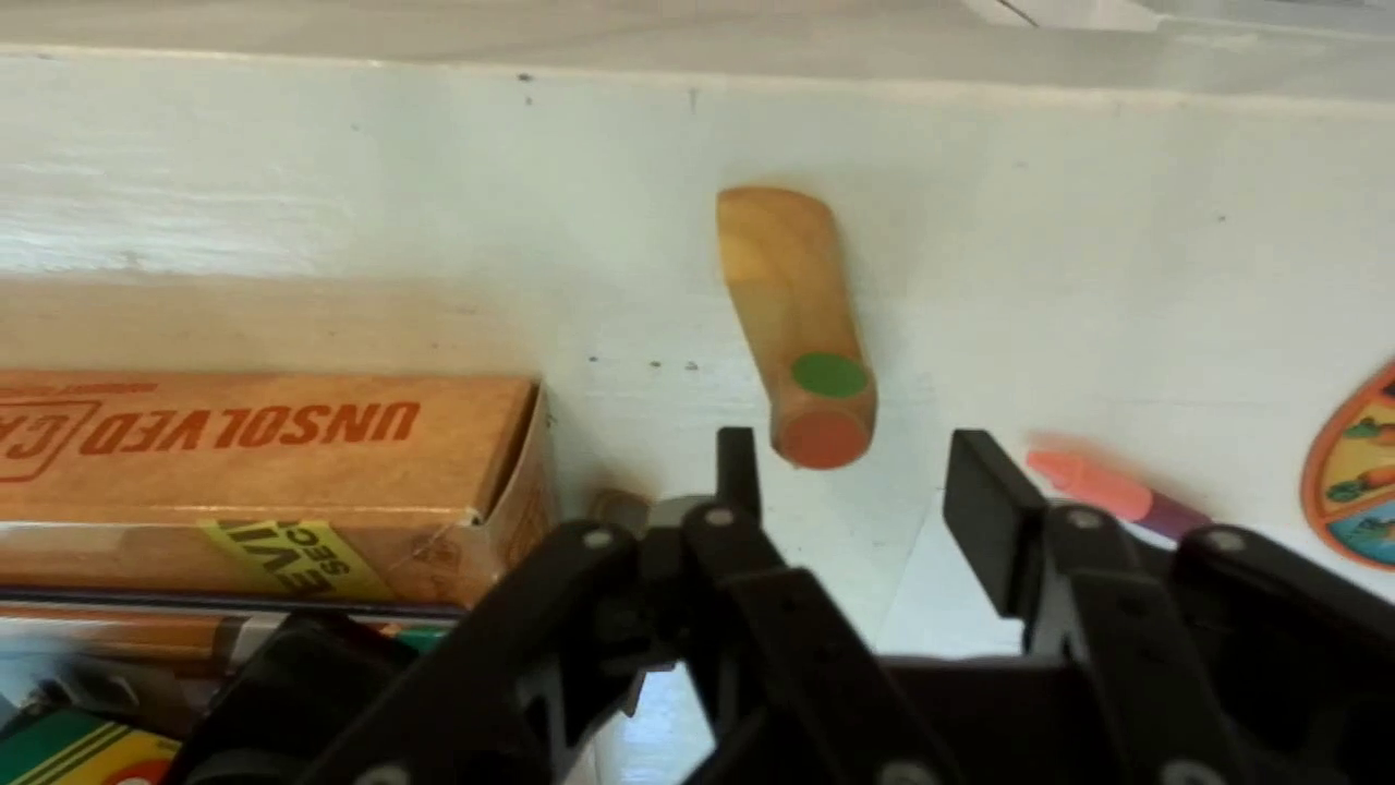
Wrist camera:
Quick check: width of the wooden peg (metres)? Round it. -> 0.02 metres
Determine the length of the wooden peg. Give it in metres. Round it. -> 0.06 metres
